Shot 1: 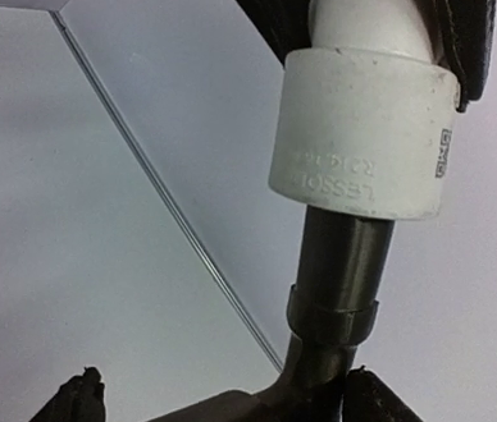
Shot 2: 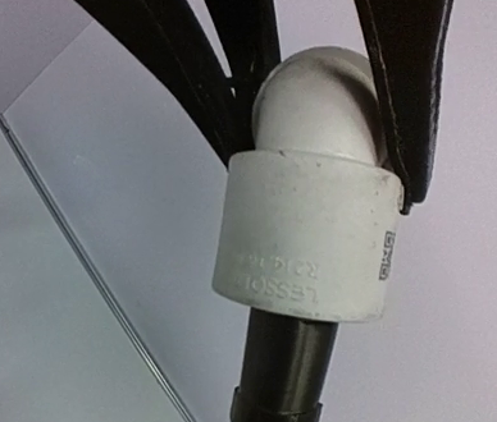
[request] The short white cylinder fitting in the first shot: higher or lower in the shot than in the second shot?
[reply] higher
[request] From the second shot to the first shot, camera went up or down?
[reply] down
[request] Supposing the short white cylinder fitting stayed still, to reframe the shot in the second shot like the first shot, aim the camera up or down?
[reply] down
